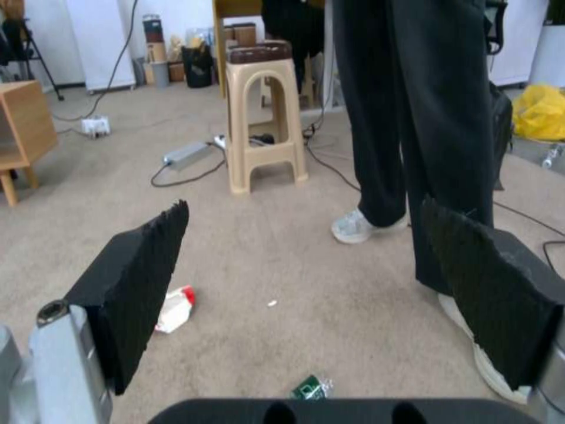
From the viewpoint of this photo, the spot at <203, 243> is 3.5ft away.
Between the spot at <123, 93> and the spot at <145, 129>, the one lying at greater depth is the spot at <123, 93>.
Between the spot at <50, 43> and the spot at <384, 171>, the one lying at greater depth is the spot at <50, 43>.
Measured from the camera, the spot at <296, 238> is 3.5ft away.
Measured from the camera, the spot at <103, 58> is 11.2ft away.
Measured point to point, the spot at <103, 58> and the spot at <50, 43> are 2.2ft apart.
